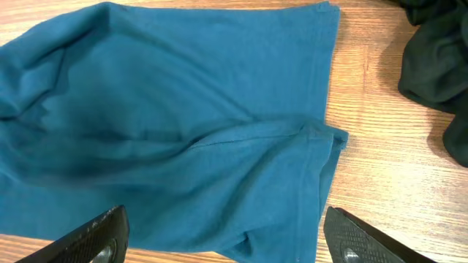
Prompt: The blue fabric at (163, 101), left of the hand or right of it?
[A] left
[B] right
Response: [A]

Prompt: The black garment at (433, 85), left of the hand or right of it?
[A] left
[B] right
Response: [B]

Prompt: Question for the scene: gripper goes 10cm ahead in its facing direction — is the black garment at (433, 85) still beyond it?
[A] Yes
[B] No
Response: [A]

